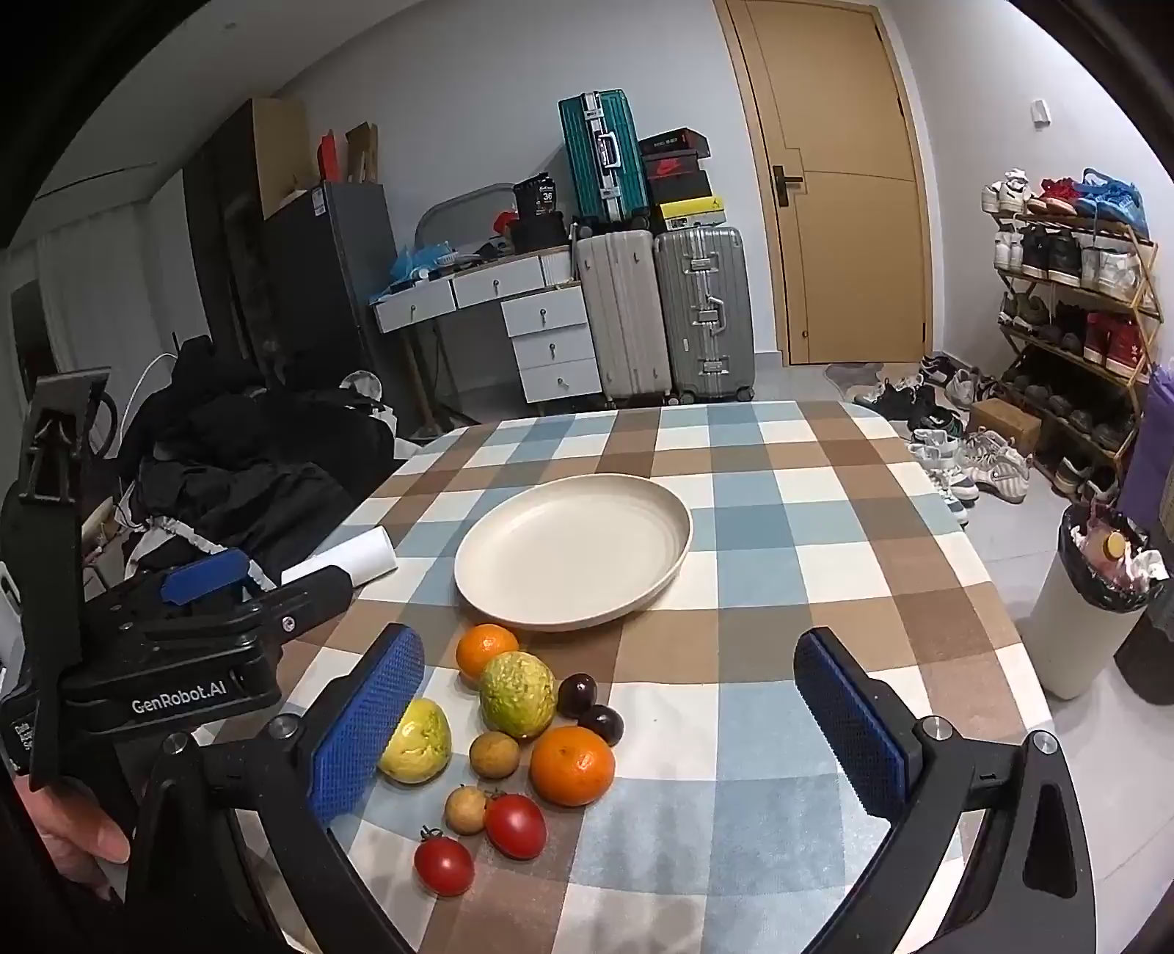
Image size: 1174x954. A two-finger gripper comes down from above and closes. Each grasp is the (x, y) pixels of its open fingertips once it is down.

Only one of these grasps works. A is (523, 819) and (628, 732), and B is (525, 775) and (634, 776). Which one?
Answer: B

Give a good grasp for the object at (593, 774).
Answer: [[510, 782], [649, 766]]

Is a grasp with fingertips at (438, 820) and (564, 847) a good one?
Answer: Yes

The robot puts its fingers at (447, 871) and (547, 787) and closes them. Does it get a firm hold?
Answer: No

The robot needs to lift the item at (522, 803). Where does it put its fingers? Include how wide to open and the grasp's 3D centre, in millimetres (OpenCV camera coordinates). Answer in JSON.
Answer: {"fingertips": [[444, 786], [566, 873]], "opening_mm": 88, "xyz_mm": [-56, 165, 184]}

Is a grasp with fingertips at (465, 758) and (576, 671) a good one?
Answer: No

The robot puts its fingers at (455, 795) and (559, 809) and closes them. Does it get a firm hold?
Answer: No

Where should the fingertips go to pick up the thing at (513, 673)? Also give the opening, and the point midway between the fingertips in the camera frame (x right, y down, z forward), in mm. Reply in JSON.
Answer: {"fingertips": [[458, 710], [595, 715]], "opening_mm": 86, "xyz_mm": [-49, 119, 238]}

